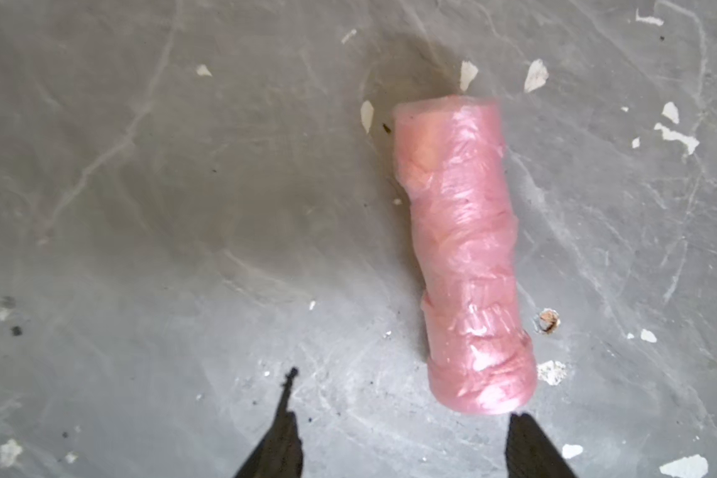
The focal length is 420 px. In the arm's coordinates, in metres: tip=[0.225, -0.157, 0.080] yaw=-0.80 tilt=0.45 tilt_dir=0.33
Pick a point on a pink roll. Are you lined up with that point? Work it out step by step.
Pink roll: pixel (447, 130)
Where the gripper would land: (362, 323)
Error right in the picture ≈ 0.023 m
Error up in the picture ≈ 0.068 m
Picture right, in the arm's axes = (cos(yaw), sin(yaw)) = (cos(-0.80), sin(-0.80)) = (0.697, -0.717)
Picture up, in the arm's axes = (-sin(yaw), cos(yaw)) = (0.717, 0.697)
Move = error right × picture right + error up × picture up = 0.023 × (0.697, -0.717) + 0.068 × (0.717, 0.697) = (0.065, 0.031) m
New position = tip + move = (0.225, -0.157) + (0.065, 0.031) = (0.290, -0.126) m
Length of the move = √(0.065² + 0.031²) = 0.072 m
Lined up (within 0.02 m)? 0.072 ≥ 0.02, so no
